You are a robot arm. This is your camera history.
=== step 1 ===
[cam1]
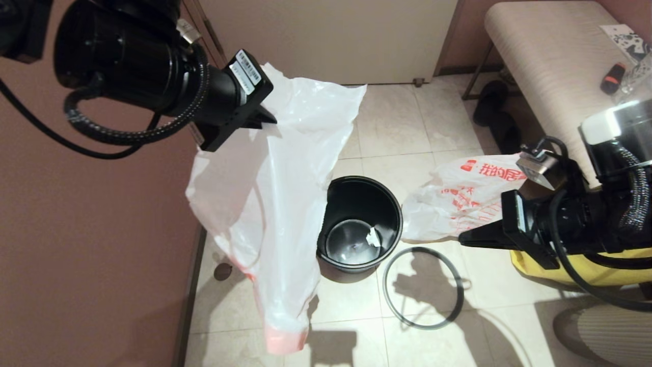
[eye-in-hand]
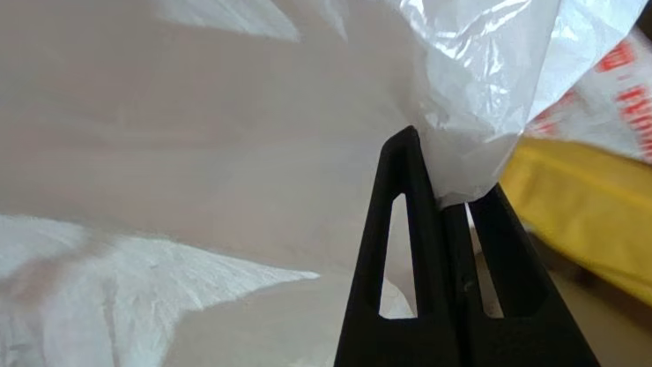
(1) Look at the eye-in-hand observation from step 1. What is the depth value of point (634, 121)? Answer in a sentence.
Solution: Relative to the camera, point (634, 121) sits at a depth of 53.0 cm.
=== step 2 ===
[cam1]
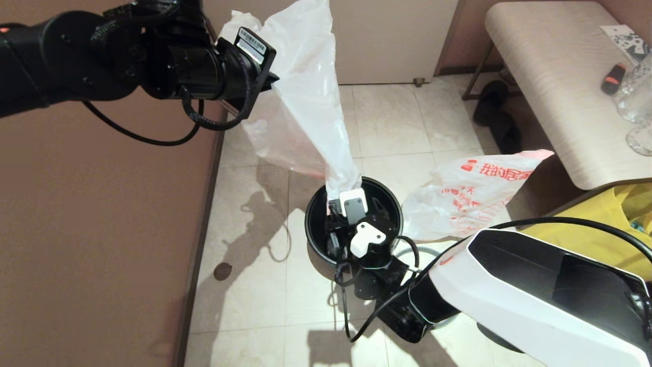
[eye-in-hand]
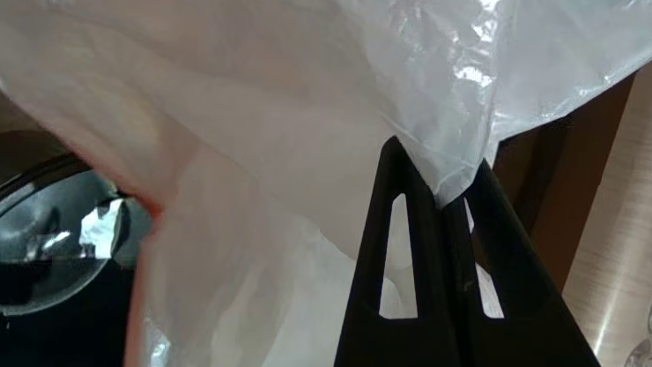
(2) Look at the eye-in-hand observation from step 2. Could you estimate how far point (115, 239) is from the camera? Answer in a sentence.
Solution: By my estimate, point (115, 239) is 68.0 cm from the camera.
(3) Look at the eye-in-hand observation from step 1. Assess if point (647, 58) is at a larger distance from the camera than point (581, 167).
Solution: no
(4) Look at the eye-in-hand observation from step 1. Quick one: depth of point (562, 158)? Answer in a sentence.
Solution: Point (562, 158) lies at roughly 83.0 cm from the camera.
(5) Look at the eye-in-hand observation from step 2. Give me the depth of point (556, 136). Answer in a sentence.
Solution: The distance from the camera to point (556, 136) is 114.9 cm.
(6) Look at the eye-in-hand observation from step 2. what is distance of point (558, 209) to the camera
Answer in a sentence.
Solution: From the lens, point (558, 209) is about 108.5 cm away.
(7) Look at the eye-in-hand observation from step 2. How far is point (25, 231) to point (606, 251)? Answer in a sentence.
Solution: A string stretched from point (25, 231) to point (606, 251) would measure 66.6 cm.
